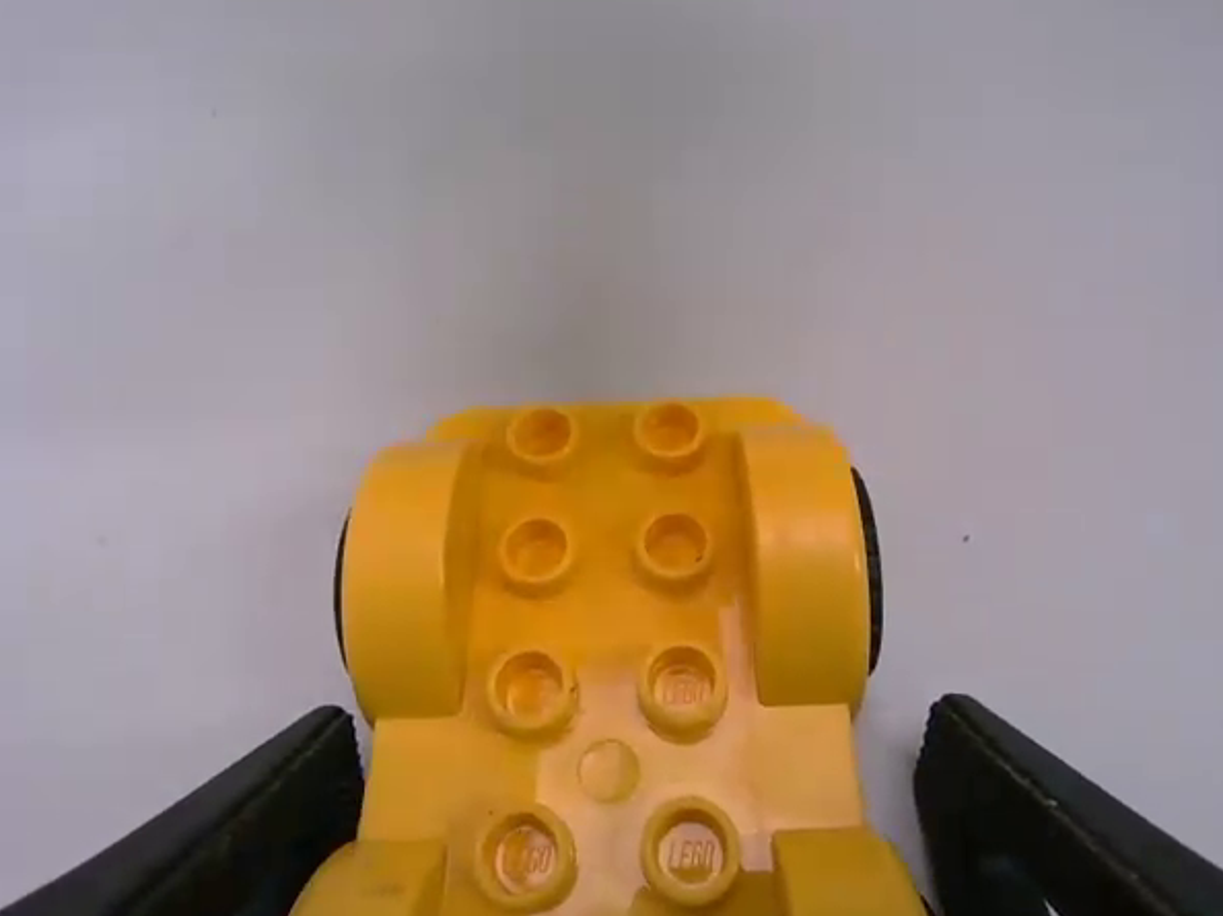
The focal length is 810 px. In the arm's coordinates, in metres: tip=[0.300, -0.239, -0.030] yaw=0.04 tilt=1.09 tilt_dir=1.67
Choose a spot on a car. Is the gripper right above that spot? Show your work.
Car: pixel (604, 643)
Where the gripper would land: (641, 746)
Gap right in the image ≈ -0.002 m
Gap up in the image ≈ 0.004 m
Image right, in the arm's axes = (cos(yaw), sin(yaw)) = (cos(0.04), sin(0.04)) = (0.999, 0.040)
Image up, in the arm's axes = (-sin(yaw), cos(yaw)) = (-0.040, 0.999)
Move = gap right * image right + gap up * image up = -0.002 * (0.999, 0.040) + 0.004 * (-0.040, 0.999) = (-0.002, 0.004) m
Target = tip + move = (0.300, -0.239) + (-0.002, 0.004) = (0.298, -0.235) m
Length of the move = sqrt((-0.002)^2 + 0.004^2) = 0.004 m
Lined up (within 0.02 m)? 0.004 < 0.02, so yes
